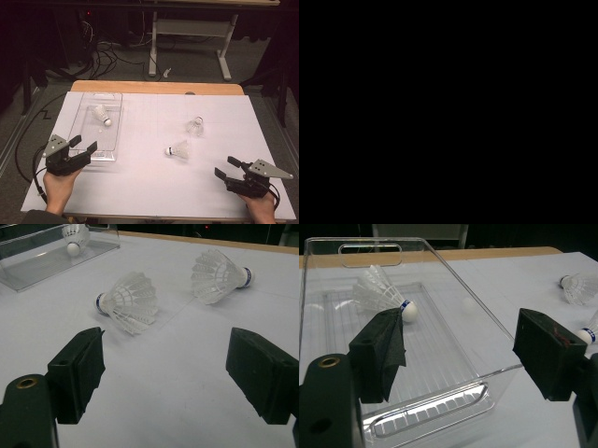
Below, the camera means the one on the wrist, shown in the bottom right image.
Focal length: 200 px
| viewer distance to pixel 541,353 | 88 mm. |
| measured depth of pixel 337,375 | 66 mm. |
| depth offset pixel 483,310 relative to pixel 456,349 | -58 mm. |
